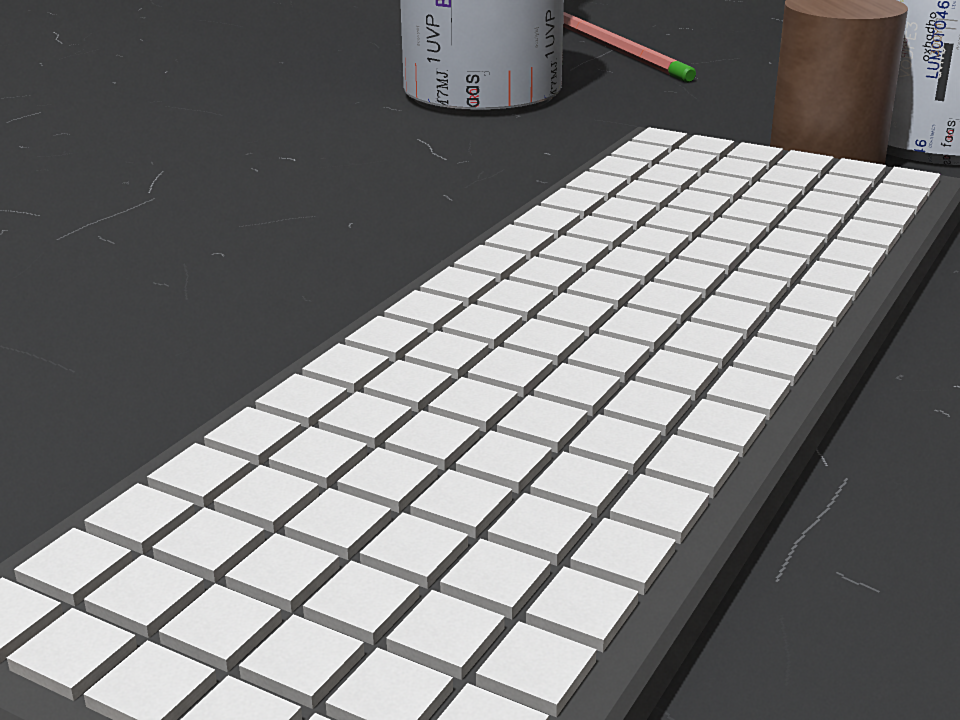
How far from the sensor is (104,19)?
0.735 m

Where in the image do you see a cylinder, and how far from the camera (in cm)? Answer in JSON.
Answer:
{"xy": [838, 77], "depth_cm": 46.6}

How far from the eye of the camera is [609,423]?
299 millimetres

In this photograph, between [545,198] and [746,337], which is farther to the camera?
[545,198]

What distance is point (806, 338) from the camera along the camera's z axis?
33.7cm

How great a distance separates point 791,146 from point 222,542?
0.310m

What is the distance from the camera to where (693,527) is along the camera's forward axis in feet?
0.878

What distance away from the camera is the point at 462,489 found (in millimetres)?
276

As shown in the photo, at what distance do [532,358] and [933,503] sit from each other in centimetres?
10.4

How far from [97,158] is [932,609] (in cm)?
38.3

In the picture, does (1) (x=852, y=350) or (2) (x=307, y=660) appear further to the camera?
(1) (x=852, y=350)

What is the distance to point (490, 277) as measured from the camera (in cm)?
37.3

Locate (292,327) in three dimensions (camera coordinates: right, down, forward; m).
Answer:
(-0.057, -0.010, 0.383)

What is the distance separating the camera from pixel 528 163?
1.676 feet

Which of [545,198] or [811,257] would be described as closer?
[811,257]

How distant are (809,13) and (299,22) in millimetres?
350

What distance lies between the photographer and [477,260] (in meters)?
0.384

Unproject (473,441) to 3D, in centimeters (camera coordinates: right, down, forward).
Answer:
(-0.2, 1.9, 29.7)
